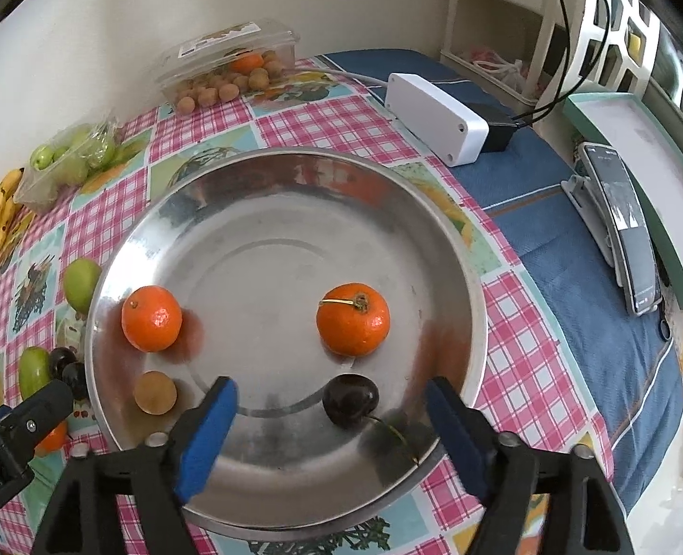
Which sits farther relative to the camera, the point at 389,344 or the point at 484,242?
the point at 484,242

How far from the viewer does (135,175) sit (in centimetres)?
24.1

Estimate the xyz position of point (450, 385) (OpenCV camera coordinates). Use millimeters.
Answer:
(40, 38, 94)

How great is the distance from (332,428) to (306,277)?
0.09 metres

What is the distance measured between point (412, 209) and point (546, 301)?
118 millimetres

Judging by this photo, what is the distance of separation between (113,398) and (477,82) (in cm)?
60.1

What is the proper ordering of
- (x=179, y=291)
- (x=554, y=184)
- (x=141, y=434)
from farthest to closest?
1. (x=554, y=184)
2. (x=179, y=291)
3. (x=141, y=434)

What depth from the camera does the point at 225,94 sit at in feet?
0.97

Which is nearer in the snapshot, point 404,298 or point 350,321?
point 350,321

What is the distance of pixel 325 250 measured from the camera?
0.19 m

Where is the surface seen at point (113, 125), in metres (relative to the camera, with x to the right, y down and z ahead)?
(-0.288, -0.207, 0.249)

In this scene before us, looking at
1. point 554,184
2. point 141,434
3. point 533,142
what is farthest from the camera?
point 533,142

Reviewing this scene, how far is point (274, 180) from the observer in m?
0.20

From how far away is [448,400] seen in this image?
0.09 meters

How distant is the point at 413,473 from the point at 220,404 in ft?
0.27

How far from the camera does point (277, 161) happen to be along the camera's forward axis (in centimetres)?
19.3

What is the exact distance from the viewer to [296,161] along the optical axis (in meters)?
0.19

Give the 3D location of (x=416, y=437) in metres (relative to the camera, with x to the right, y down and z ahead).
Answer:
(0.035, 0.072, 0.115)

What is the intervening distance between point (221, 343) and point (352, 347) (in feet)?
0.27

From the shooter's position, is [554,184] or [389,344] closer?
[389,344]

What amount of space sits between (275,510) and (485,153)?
12.76 inches

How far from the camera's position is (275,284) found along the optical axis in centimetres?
17.8

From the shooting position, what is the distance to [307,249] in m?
0.19
